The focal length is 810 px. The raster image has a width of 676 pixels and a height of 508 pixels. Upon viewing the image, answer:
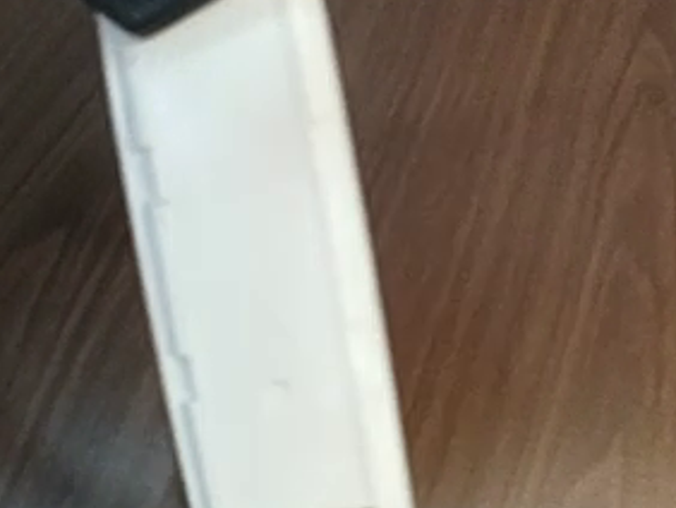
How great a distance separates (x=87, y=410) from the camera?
0.219 meters

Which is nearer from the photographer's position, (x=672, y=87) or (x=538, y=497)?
(x=538, y=497)

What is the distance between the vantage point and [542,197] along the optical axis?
28.4 cm

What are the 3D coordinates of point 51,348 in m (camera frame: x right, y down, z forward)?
(-0.085, 0.028, 0.228)

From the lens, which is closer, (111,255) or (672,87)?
(111,255)

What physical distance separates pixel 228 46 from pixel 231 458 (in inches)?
2.06

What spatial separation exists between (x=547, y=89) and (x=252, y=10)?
0.241 meters

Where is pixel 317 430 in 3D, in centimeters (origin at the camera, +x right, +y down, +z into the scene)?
(-0.2, 2.2, 10.1)

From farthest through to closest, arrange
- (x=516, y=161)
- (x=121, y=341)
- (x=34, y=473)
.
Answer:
(x=516, y=161), (x=121, y=341), (x=34, y=473)

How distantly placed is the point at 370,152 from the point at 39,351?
5.20 inches

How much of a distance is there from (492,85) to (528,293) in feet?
0.312

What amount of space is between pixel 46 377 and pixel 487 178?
165mm

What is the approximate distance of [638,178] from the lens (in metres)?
0.297

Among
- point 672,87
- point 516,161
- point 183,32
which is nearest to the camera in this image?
point 183,32

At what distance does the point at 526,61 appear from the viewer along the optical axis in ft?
1.063

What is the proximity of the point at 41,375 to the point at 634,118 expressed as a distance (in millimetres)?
245

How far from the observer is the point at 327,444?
0.333ft

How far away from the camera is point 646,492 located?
228 millimetres

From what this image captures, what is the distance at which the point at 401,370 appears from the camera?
240 millimetres

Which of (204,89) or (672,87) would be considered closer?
(204,89)

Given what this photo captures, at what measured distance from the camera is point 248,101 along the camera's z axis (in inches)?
3.88

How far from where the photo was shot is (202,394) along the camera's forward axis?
0.330ft

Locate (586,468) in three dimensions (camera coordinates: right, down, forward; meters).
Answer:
(0.075, 0.064, 0.230)
